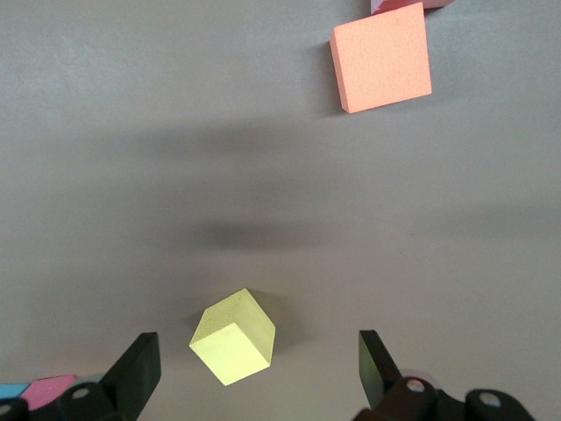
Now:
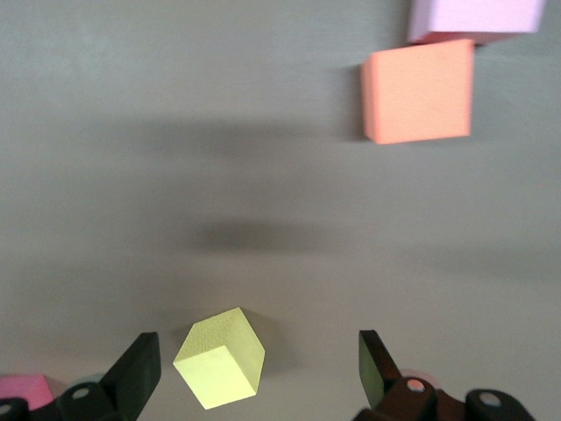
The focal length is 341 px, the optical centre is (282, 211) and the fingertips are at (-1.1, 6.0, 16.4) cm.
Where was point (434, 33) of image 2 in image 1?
[388, 2]
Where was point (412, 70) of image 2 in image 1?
[371, 39]
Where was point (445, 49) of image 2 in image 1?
[398, 15]
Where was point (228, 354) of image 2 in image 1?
[239, 331]
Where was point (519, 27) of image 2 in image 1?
out of view
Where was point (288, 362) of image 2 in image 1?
[299, 335]
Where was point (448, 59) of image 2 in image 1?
[402, 24]
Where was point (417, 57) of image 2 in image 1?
[374, 26]
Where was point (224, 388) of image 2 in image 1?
[240, 364]
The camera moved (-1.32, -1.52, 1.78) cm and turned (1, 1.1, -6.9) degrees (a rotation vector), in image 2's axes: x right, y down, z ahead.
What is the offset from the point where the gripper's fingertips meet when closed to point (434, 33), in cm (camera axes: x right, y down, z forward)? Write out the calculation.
Match in image 1: (388, 2)
Lens distortion: small
Corrected for the turn = (388, 2) rotated by (-1, -1.1, 6.9) degrees = (403, 25)
Disparity in x = 403 - 434 = -31 px
Pixels from centre = 403 - 282 = 121 px
Depth = (focal length * move right - pixels from centre * move ahead) / disparity = (341 * (-1.32) - 121 * 1.78) / (-31) = (-450.12 - 215.38) / (-31) = -665.5 / (-31) = 21.5 cm
Right of the camera: about 9.7 cm
Down from the camera: about -11.4 cm
From the fingertips = (right, down, depth) - fingertips = (9.7, -11.4, 21.5) - (-1.1, 6.0, 16.4) = (10.8, -17.4, 5.1) cm
Between the fingers? no
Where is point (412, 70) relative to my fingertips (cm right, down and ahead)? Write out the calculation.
Match in image 1: (371, 39)
Lens distortion: small
Corrected for the turn = (371, 39) rotated by (-1, -1.1, 6.9) degrees = (383, 59)
Disparity in x = 383 - 412 = -29 px
Pixels from centre = 383 - 282 = 101 px
Depth = (focal length * move right - pixels from centre * move ahead) / disparity = (341 * (-1.32) - 101 * 1.78) / (-29) = (-450.12 - 179.78) / (-29) = -629.9 / (-29) = 21.7 cm
Right of the camera: about 8.4 cm
Down from the camera: about -9.1 cm
From the fingertips = (right, down, depth) - fingertips = (8.4, -9.1, 21.7) - (-1.1, 6.0, 16.4) = (9.5, -15.1, 5.3) cm
Between the fingers? no
